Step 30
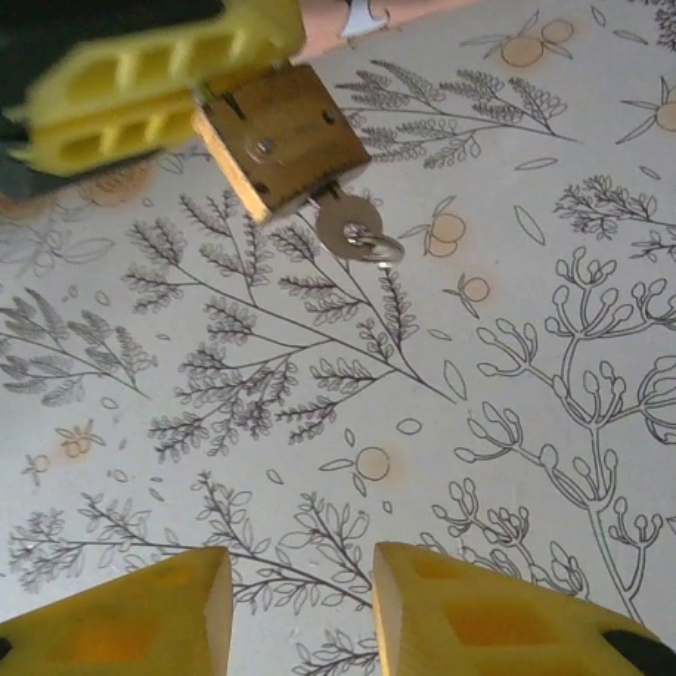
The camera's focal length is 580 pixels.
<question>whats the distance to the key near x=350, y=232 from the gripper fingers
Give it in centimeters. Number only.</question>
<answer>6.8</answer>
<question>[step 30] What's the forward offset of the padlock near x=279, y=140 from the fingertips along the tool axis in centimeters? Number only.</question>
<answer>5.2</answer>
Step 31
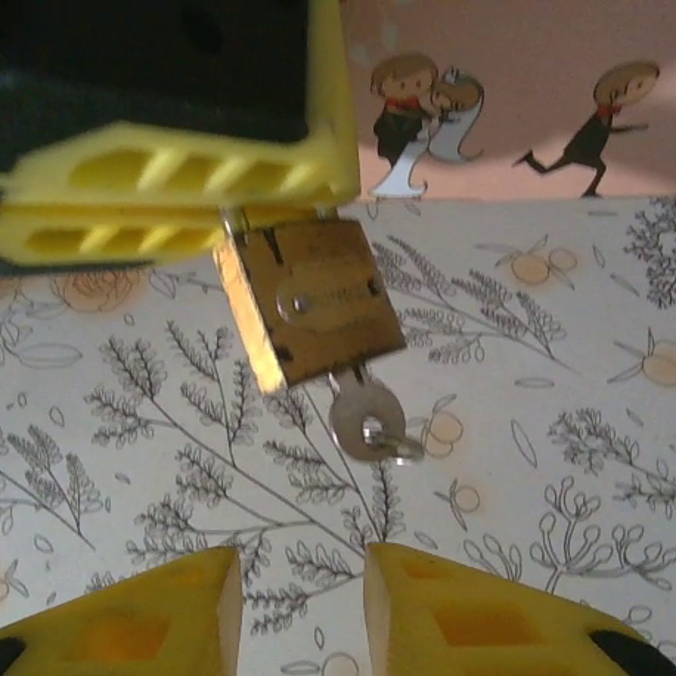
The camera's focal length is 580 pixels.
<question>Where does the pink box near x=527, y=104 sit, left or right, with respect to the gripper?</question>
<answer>right</answer>
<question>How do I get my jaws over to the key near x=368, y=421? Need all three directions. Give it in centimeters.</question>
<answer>right: 1.1, up: 2.0, forward: 1.4</answer>
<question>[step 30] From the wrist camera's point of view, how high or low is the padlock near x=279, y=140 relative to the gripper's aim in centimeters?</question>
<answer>up: 6.2</answer>
